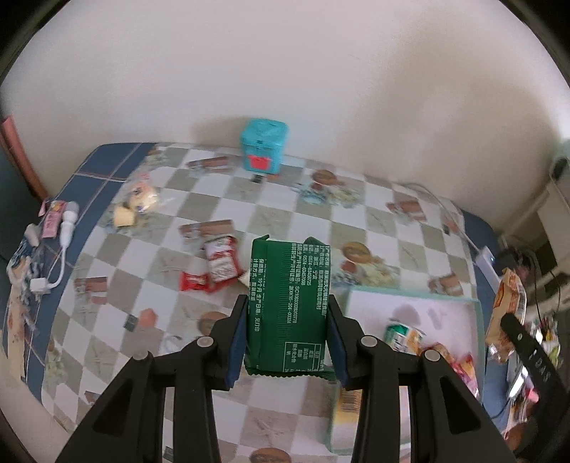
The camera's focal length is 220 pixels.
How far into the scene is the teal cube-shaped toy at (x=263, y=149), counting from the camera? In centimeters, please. 36 centimeters
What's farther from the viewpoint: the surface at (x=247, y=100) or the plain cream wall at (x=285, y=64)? the surface at (x=247, y=100)
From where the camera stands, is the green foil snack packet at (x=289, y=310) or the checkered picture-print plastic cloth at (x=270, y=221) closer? the green foil snack packet
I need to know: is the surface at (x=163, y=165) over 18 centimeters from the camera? yes
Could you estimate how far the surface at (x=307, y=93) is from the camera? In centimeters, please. 33 centimeters
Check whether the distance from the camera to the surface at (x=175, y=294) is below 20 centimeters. no
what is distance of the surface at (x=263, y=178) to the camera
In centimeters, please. 41 centimeters
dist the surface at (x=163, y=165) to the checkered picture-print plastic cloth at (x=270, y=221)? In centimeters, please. 29 centimeters
